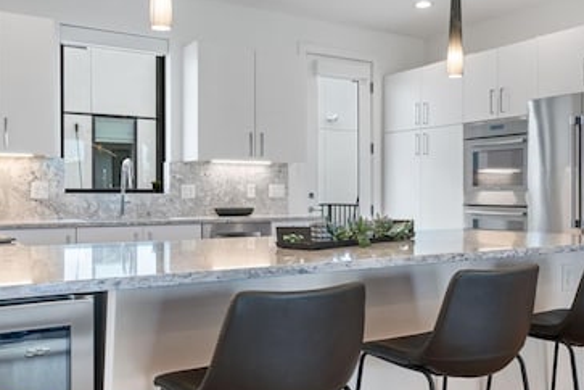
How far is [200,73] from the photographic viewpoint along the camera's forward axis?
15.8 ft

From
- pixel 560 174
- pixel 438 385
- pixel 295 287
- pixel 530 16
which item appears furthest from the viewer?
pixel 530 16

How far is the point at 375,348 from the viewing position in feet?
6.62

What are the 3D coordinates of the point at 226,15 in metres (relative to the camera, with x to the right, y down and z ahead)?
(-0.56, -1.53, 5.33)

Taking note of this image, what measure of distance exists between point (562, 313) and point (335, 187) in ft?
12.0

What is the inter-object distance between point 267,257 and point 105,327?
56cm

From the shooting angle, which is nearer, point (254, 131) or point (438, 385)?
point (438, 385)

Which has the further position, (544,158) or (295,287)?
(544,158)

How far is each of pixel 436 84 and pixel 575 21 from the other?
1.23 m

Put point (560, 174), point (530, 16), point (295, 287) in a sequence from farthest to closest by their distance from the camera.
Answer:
point (530, 16) > point (560, 174) > point (295, 287)

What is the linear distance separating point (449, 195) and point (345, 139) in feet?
4.00

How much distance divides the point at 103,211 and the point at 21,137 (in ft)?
2.89

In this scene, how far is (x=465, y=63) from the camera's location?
5344 millimetres

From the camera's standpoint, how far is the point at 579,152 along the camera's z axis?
432 centimetres

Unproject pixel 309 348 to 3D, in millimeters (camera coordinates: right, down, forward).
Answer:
(43, 371, 1487)

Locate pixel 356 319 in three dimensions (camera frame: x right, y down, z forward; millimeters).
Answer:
(166, 322, 1585)

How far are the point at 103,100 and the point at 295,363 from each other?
3953 mm

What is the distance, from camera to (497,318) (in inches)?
73.3

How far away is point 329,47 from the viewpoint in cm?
589

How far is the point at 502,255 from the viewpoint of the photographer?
218 centimetres

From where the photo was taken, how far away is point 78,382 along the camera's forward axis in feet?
4.88

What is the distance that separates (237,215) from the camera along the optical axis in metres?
4.97
